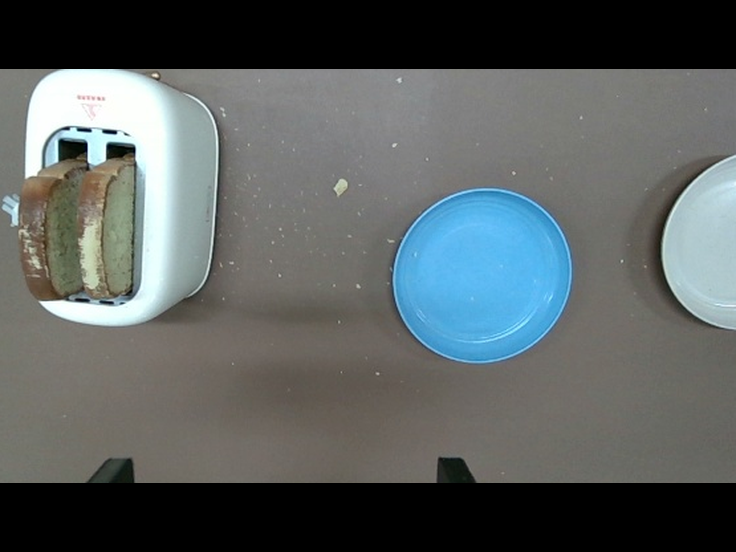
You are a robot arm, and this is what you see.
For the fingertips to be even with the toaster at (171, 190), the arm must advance 28.7 cm.
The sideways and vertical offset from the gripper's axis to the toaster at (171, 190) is 11.8 cm left and 11.0 cm up.
